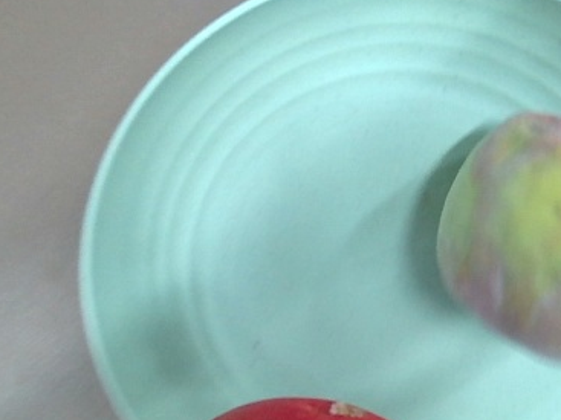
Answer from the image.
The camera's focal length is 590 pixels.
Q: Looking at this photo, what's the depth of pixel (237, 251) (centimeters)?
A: I'd say 23.2cm.
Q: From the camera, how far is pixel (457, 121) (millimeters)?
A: Its depth is about 209mm.
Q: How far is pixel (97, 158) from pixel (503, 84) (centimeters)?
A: 15.2cm
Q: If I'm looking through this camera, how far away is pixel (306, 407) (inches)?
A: 5.3in or so.
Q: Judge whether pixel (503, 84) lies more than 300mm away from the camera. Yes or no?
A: no
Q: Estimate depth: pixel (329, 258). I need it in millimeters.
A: It's about 227mm away.
